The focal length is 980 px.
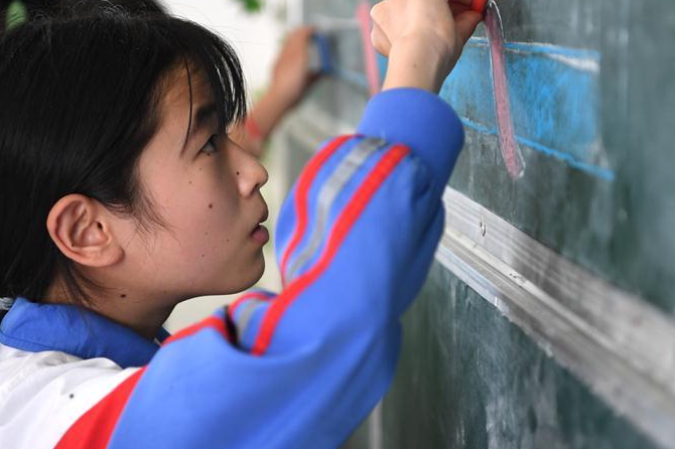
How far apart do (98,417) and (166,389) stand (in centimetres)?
7

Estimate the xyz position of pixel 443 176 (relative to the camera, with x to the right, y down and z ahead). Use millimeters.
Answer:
(65, -29, 595)

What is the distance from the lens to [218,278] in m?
0.82

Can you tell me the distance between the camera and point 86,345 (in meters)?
0.81

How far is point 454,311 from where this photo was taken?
899 millimetres

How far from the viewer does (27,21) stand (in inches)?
33.4

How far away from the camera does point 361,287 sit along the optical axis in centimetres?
55

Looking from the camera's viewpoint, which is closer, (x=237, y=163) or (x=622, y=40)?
(x=622, y=40)

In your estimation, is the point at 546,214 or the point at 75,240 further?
the point at 75,240

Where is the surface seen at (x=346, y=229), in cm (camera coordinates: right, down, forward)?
(0, 0, 56)

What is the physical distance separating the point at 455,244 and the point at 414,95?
29 cm

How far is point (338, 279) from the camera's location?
1.81 feet

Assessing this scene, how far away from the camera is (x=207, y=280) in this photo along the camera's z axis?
2.68 ft

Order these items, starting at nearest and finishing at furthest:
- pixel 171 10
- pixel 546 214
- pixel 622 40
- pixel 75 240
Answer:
pixel 622 40
pixel 546 214
pixel 75 240
pixel 171 10

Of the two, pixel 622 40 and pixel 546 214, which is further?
pixel 546 214

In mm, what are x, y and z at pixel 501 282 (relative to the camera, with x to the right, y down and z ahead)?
(123, 43, 732)

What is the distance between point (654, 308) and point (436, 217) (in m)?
0.15

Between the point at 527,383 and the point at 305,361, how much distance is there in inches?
7.5

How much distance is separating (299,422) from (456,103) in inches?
14.2

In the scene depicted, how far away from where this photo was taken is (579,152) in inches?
22.5

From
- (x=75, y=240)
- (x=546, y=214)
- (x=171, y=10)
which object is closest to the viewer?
(x=546, y=214)

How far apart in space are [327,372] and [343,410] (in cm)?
3

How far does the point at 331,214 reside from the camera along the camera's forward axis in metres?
0.57
